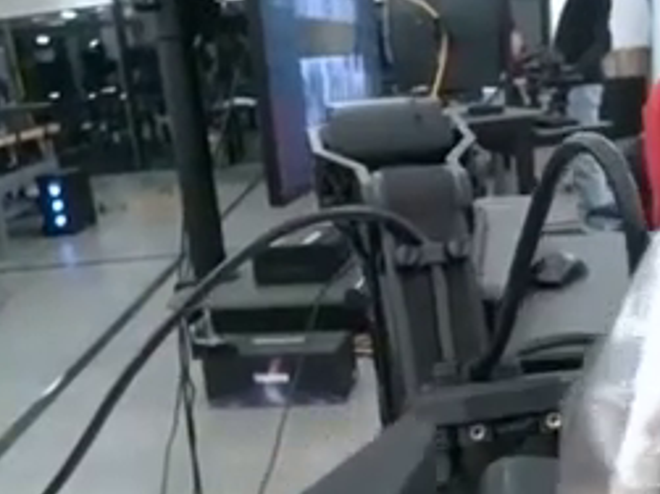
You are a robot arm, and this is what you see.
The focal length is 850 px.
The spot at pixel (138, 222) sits 614.5 centimeters from the camera.
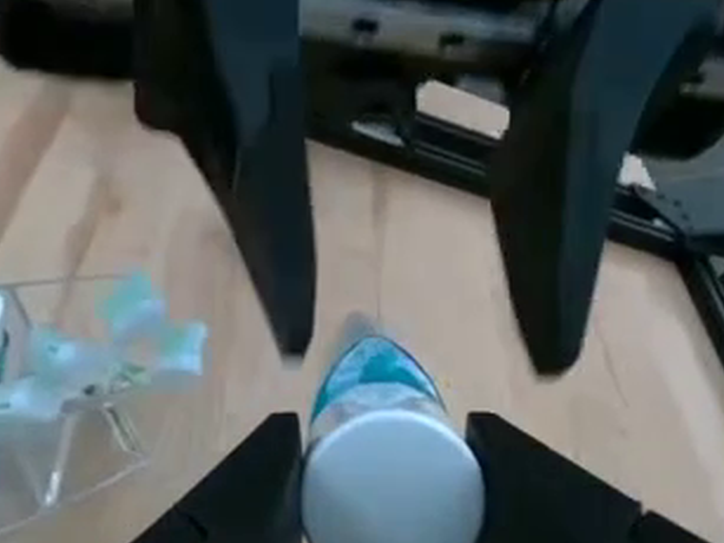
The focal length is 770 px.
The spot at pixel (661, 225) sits 71.4 centimeters from the camera.
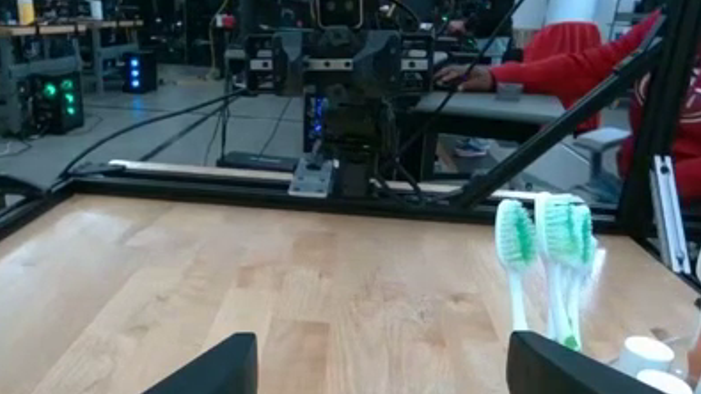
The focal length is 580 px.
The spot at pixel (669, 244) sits 67.0 centimeters from the camera.
